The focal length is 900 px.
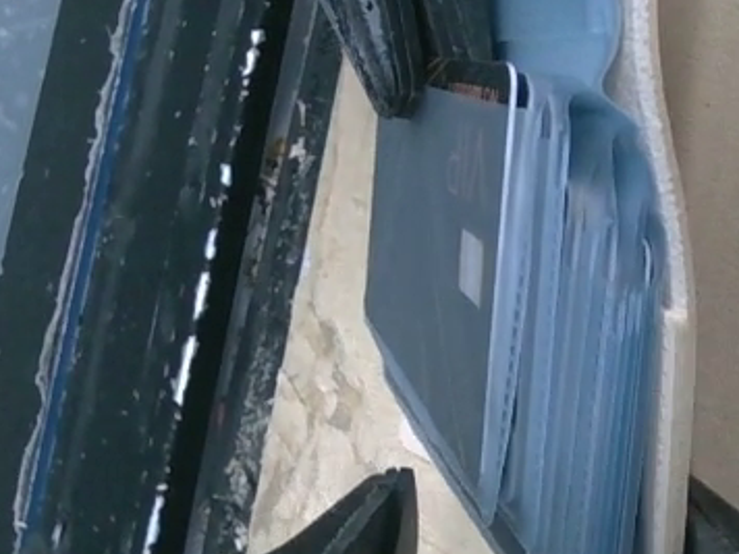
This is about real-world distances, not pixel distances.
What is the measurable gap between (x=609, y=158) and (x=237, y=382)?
0.577 feet

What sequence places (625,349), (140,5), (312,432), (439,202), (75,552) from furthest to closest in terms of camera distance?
(140,5), (75,552), (312,432), (439,202), (625,349)

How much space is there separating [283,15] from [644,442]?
199mm

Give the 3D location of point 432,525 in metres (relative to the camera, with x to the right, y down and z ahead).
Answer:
(0.014, 0.055, 0.200)

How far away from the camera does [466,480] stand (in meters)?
0.119

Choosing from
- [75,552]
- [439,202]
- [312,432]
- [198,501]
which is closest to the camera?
[439,202]

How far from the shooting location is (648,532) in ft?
0.358

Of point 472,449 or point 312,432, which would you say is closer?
point 472,449

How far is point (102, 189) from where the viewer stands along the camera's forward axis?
30.8cm

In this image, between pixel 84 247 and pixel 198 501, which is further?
pixel 84 247

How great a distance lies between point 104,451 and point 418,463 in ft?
0.398

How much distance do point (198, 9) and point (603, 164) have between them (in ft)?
0.710

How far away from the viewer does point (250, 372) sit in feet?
0.844

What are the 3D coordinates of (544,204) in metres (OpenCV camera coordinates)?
(0.021, -0.008, 0.104)

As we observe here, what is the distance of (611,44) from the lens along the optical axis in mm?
101

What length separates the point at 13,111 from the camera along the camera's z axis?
0.358 metres

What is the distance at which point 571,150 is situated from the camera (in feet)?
0.338

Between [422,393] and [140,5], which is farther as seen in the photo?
[140,5]

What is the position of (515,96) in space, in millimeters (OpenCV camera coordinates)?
(17, -21, 105)

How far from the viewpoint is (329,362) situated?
0.233 m

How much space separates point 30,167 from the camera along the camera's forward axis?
34.1 cm

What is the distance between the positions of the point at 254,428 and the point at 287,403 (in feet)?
0.055
